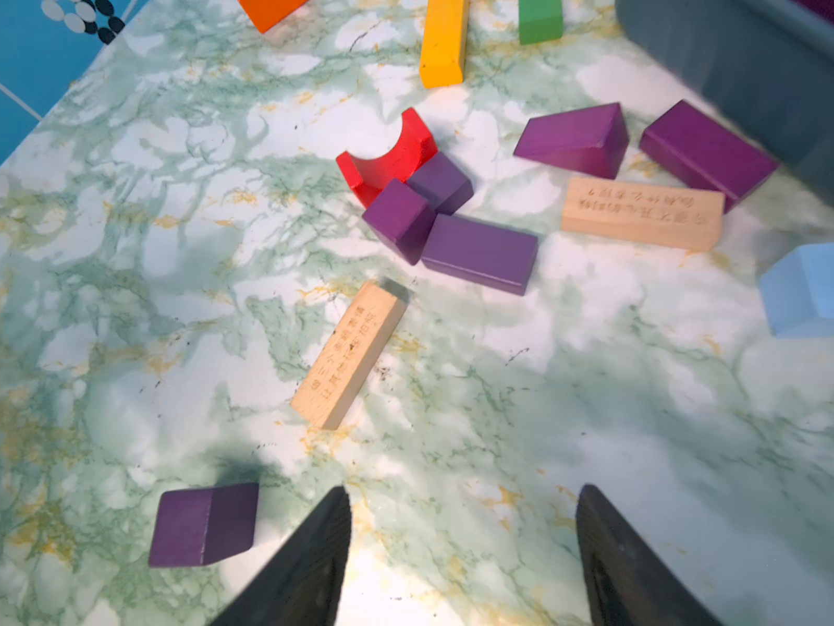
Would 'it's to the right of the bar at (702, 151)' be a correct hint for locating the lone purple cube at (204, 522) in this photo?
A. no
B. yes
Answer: A
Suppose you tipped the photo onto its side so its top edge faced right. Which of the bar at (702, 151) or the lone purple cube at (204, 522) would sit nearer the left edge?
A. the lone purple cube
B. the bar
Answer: A
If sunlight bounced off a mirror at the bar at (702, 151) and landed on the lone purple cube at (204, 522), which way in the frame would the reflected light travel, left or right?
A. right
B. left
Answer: B
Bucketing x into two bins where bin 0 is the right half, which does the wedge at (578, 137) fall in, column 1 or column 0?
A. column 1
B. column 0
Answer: B
